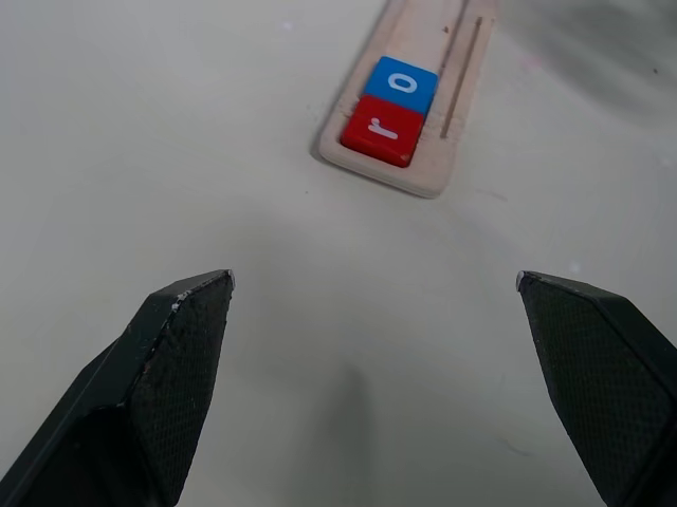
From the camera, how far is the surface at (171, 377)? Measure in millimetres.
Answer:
Around 68 millimetres.
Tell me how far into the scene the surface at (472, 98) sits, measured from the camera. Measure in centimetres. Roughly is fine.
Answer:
Its depth is about 21 centimetres.
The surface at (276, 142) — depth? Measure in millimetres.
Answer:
It's 184 millimetres away.
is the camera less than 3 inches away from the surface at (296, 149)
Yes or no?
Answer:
no
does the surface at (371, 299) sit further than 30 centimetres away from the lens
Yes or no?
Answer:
no
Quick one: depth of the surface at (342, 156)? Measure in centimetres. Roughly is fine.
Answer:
Approximately 18 centimetres.
